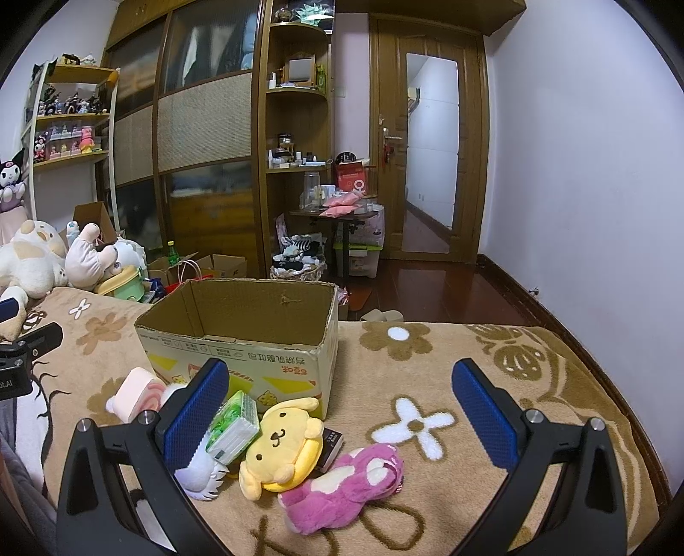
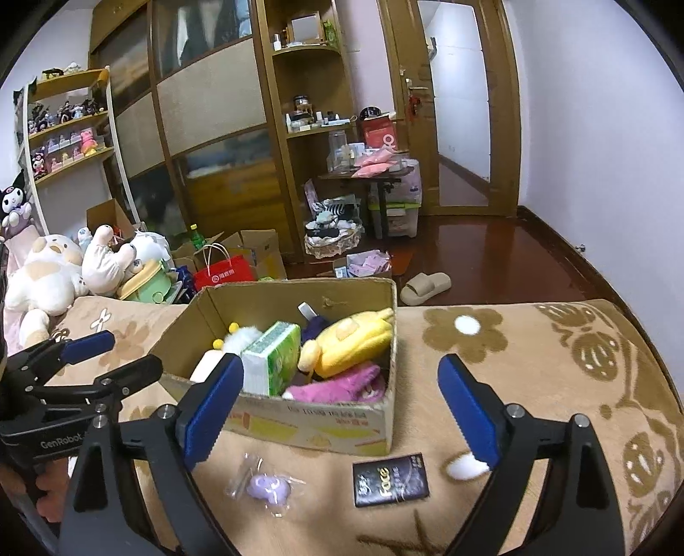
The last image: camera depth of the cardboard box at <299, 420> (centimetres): 18
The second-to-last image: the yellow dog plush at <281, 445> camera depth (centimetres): 19
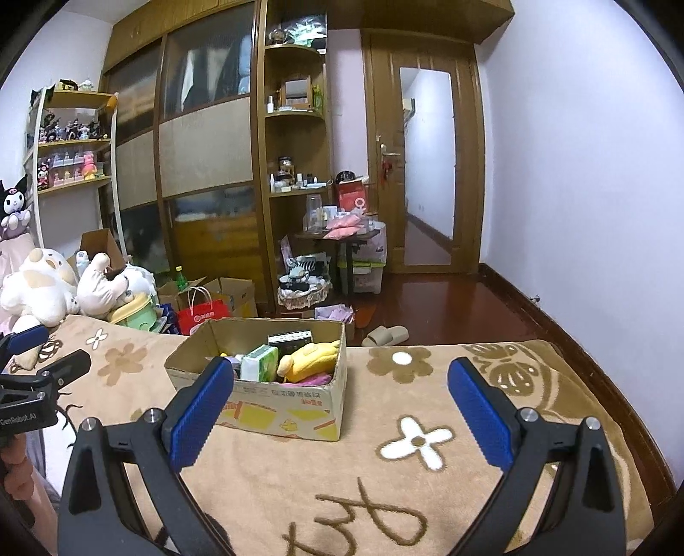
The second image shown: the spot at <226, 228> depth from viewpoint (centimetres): 145
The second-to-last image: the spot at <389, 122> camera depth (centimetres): 133
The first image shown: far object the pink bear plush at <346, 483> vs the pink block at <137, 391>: pink block
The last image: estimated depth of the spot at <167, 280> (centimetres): 153
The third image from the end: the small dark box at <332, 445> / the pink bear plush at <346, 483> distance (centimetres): 6
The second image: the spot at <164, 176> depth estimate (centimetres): 128
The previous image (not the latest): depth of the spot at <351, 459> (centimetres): 21
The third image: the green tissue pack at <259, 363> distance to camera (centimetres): 29
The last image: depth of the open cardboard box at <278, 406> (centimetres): 29
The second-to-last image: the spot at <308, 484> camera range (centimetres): 20
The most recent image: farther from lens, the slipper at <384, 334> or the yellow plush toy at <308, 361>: slipper
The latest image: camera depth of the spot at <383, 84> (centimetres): 149
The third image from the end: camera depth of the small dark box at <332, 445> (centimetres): 23
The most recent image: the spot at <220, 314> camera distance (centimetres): 104
